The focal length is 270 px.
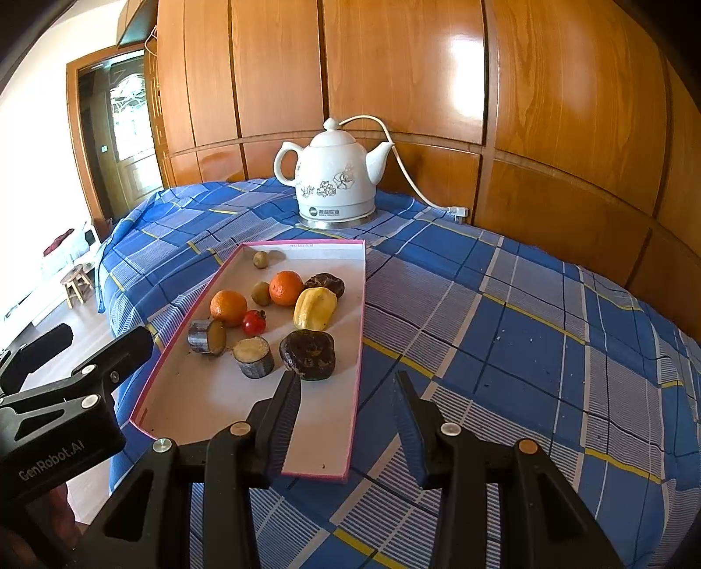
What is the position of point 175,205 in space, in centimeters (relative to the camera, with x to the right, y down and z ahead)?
(-55.2, -32.6, 70.9)

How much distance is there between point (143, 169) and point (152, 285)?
430.7 centimetres

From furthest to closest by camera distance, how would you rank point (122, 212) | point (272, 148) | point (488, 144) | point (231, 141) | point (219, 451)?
point (122, 212) → point (231, 141) → point (272, 148) → point (488, 144) → point (219, 451)

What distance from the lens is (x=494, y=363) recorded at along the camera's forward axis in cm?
23.9

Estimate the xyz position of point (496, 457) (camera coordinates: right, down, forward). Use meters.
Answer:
(0.047, 0.048, 0.065)

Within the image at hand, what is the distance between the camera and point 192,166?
1.01m

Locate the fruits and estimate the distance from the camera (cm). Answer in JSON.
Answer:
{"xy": [285, 288], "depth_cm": 28.6}

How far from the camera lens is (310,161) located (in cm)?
41.2

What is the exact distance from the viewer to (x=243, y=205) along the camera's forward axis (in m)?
0.62

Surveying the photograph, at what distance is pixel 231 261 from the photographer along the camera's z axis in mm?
354

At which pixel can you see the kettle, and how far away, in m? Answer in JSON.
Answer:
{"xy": [335, 177], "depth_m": 0.409}

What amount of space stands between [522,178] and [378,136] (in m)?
0.32

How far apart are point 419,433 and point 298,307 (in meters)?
0.20

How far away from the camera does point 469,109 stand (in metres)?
0.36

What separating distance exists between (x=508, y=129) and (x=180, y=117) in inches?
51.34

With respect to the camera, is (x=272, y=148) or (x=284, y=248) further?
(x=272, y=148)

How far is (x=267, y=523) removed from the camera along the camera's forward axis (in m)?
0.14

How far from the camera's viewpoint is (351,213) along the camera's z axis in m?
0.46

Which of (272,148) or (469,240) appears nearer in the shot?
(469,240)
